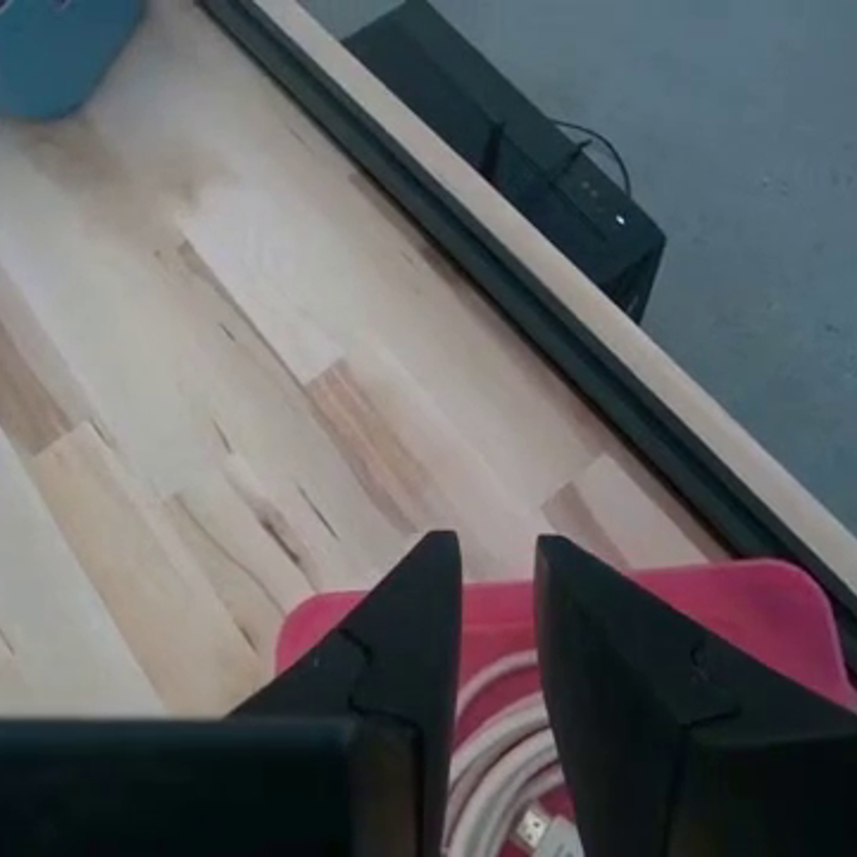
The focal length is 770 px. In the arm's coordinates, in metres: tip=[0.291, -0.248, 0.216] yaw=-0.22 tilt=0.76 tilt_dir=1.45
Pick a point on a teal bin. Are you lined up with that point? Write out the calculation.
Teal bin: pixel (34, 55)
Where the gripper would land if lowered straight down: (504, 684)
Offset right in the image ≈ -0.238 m
Offset up in the image ≈ 0.318 m
Image right, in the arm's axes = (cos(yaw), sin(yaw)) = (cos(-0.22), sin(-0.22)) = (0.976, -0.218)
Image up, in the arm's axes = (-sin(yaw), cos(yaw)) = (0.218, 0.976)
Move = offset right × image right + offset up × image up = -0.238 × (0.976, -0.218) + 0.318 × (0.218, 0.976) = (-0.163, 0.362) m
Goal = tip + move = (0.291, -0.248) + (-0.163, 0.362) = (0.128, 0.114) m
Length of the move = √((-0.163)² + 0.362²) = 0.397 m
Lined up (within 0.02 m)? 0.397 ≥ 0.02, so no
